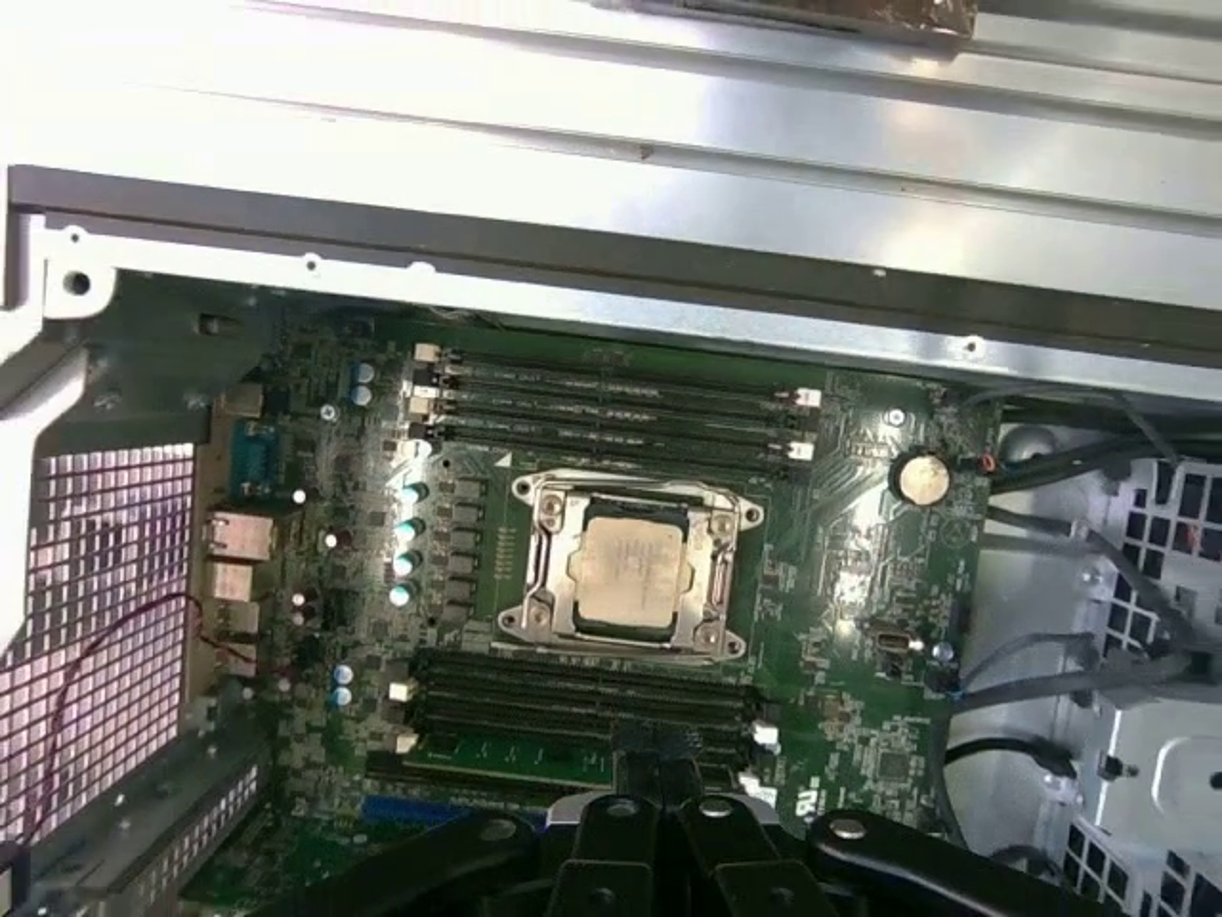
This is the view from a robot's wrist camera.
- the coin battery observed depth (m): 0.31
